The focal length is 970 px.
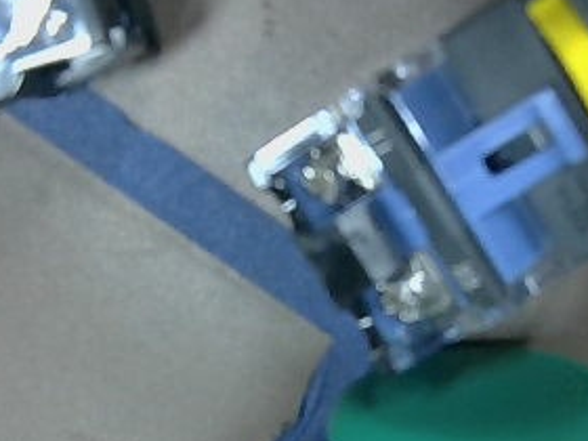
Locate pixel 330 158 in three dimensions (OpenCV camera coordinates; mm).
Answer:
(4, -7, 108)

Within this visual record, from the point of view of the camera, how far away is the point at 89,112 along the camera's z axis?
0.146m

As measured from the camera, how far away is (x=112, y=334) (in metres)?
0.152

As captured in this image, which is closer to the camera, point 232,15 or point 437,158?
point 437,158

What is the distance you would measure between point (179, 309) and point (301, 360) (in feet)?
0.066

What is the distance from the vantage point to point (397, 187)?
0.348 ft

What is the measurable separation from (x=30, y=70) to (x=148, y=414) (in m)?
0.060

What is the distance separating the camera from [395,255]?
108mm

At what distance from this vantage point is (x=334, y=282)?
111 mm

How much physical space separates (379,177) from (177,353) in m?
0.058

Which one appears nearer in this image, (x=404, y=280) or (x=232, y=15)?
(x=404, y=280)

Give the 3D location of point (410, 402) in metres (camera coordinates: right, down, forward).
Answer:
(0.015, 0.024, 0.125)

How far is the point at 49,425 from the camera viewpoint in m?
0.156

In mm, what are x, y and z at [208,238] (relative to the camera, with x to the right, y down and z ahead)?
(-13, 3, 146)

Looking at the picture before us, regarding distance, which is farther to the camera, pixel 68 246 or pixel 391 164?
pixel 68 246

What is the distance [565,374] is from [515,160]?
0.034 metres

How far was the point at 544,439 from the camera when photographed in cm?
11.2

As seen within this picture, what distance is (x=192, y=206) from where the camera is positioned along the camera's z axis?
0.146m

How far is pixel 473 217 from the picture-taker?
0.105 meters

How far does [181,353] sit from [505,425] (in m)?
0.056

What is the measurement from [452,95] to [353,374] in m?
0.058
